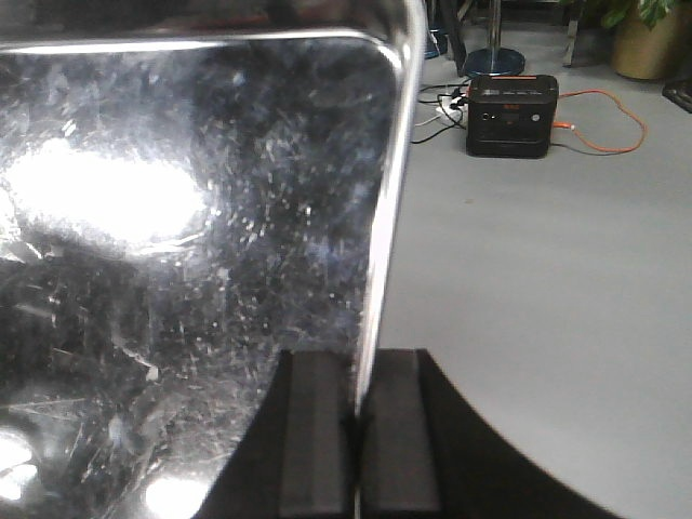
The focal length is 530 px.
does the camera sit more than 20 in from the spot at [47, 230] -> no
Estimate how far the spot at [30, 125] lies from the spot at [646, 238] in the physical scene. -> 73.4 in
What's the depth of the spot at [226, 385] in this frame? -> 6.2 in
